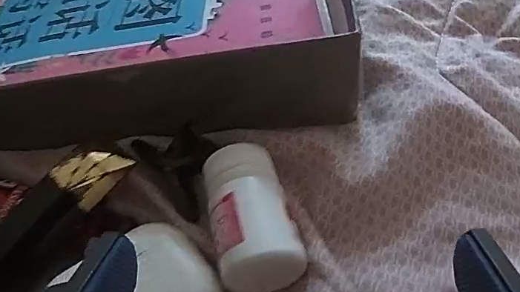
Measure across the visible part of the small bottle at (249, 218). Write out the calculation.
Real span ≈ 2.4 cm
Edge pixels: (210, 226), (286, 211)
Span in pixels = √((286 - 210)² + (226 - 211)²) = 77 px
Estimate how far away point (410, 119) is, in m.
0.17
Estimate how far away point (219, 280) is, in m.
0.14
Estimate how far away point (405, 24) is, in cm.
22.1
